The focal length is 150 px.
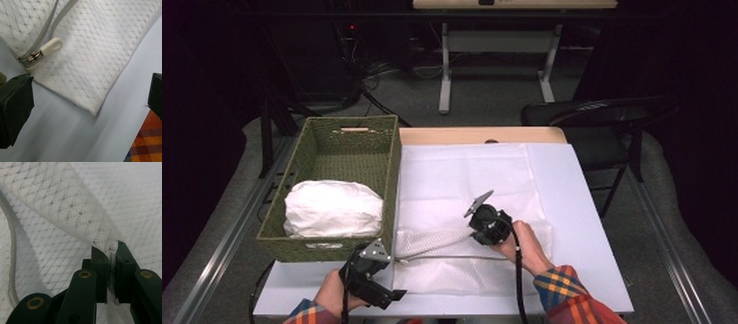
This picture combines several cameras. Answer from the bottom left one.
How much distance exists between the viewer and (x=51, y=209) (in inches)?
4.77

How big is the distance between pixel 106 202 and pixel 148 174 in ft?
0.172

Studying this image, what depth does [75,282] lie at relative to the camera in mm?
67

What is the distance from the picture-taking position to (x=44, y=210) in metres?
0.123

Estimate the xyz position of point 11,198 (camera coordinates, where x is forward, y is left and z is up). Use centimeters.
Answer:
(13.2, 5.9, 3.8)

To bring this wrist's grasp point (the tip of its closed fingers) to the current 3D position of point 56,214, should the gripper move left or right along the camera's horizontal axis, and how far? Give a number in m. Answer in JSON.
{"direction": "left", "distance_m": 0.039}

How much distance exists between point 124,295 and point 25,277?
80mm

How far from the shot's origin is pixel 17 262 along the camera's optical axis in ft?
0.441

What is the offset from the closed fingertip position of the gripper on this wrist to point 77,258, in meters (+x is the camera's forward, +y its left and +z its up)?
(0.013, 0.022, -0.005)

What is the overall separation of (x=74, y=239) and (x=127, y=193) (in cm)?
7.2

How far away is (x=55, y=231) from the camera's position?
12.8cm

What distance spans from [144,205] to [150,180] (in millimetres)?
27

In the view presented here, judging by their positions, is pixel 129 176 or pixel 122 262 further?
pixel 129 176

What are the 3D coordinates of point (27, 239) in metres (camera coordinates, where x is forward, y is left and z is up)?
(0.131, 0.046, 0.003)

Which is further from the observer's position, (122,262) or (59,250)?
(59,250)

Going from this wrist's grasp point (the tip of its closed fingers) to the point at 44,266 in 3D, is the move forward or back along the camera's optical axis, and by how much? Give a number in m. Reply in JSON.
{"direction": "forward", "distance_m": 0.026}

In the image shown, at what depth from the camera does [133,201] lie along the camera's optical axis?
0.467 ft

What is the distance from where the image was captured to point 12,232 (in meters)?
0.125

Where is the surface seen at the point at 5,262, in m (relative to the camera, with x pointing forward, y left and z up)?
(0.133, 0.065, -0.017)

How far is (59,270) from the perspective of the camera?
13.0 cm

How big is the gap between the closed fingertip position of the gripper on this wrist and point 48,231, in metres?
0.053

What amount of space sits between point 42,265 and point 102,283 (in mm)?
74

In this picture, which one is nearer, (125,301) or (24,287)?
(125,301)

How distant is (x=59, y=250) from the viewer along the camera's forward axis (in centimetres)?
13.2

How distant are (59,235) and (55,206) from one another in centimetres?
2.4
